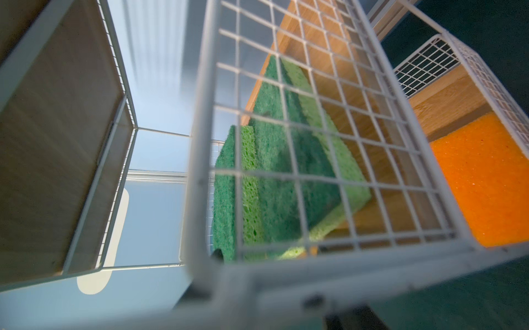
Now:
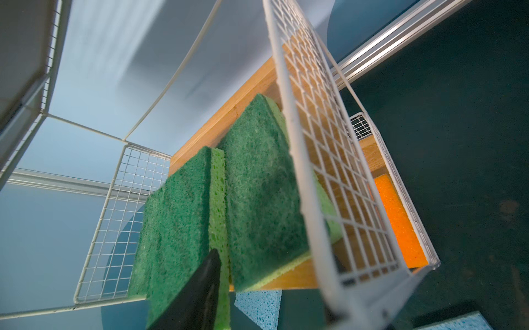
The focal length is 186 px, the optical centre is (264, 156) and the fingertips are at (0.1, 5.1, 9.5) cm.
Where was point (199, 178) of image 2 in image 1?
[230, 156]
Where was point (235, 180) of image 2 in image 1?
[261, 153]
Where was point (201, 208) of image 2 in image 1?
[231, 183]
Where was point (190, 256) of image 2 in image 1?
[228, 226]
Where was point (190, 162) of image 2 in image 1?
[226, 143]
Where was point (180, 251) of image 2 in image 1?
[223, 222]
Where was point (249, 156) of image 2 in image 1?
[269, 125]
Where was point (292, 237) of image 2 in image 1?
[304, 205]
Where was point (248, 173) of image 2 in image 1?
[269, 143]
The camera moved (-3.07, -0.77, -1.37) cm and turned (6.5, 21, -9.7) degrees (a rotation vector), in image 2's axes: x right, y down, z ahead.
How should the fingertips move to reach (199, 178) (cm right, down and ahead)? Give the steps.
Same point in image 1: (230, 156)
Lens distortion: small
Without the rotation = (230, 156) rotated by (-6.5, -21, 9.7) degrees = (149, 166)
Shift in x = 149 − 199 = -50 px
Pixels from centre = 149 − 264 = -115 px
Depth = (focal length × move right − pixels from centre × move ahead) ÷ shift = (186 × (-3.07) − (-115) × (-1.37)) ÷ (-50) = (-571.02 − 157.55) ÷ (-50) = -728.57 ÷ (-50) = 14.6 cm
Right of the camera = (x − centre x) × depth ÷ focal length = (199 − 264) × 14.6 ÷ 186 = -5.1 cm
Down from the camera = (y − centre y) × depth ÷ focal length = (178 − 156) × 14.6 ÷ 186 = 1.7 cm
From the fingertips = (right, down, depth) − fingertips = (-5.1, 1.7, 14.6) − (0.1, 5.1, 9.5) = (-5.2, -3.4, 5.1) cm
Is that point where the fingertips would close? no
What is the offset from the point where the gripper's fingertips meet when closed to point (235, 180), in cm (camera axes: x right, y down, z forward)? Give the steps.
Same point in image 1: (261, 153)
Lens distortion: small
Without the rotation = (261, 153) rotated by (-6.5, -21, 9.7) degrees = (188, 168)
Shift in x = 188 − 235 = -47 px
Pixels from centre = 188 − 264 = -76 px
Depth = (focal length × move right − pixels from centre × move ahead) ÷ shift = (186 × (-3.07) − (-76) × (-1.37)) ÷ (-47) = (-571.02 − 104.12) ÷ (-47) = -675.14 ÷ (-47) = 14.4 cm
Right of the camera ≈ -2.2 cm
Down from the camera ≈ 1.7 cm
From the fingertips = (right, down, depth) − fingertips = (-2.2, 1.7, 14.4) − (0.1, 5.1, 9.5) = (-2.3, -3.4, 4.9) cm
Is that point where the fingertips would close? no
